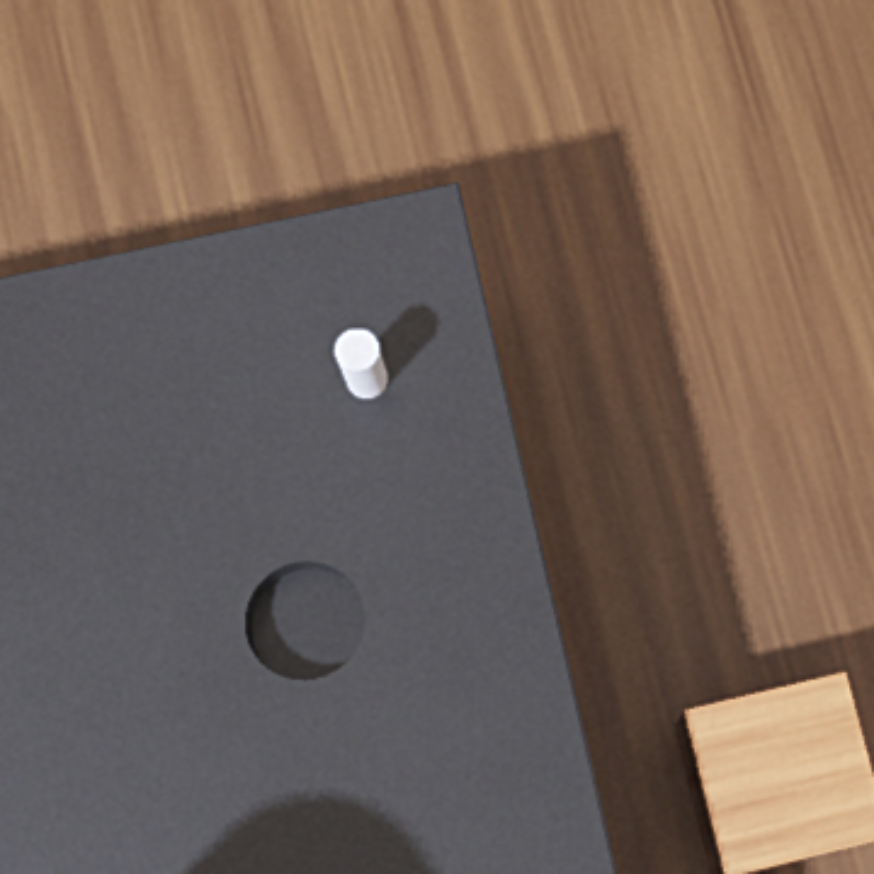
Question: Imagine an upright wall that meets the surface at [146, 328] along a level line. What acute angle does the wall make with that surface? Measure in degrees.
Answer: 90

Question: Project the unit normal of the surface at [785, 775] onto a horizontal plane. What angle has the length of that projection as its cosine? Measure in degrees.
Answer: 90

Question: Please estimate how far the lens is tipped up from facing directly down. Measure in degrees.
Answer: 14

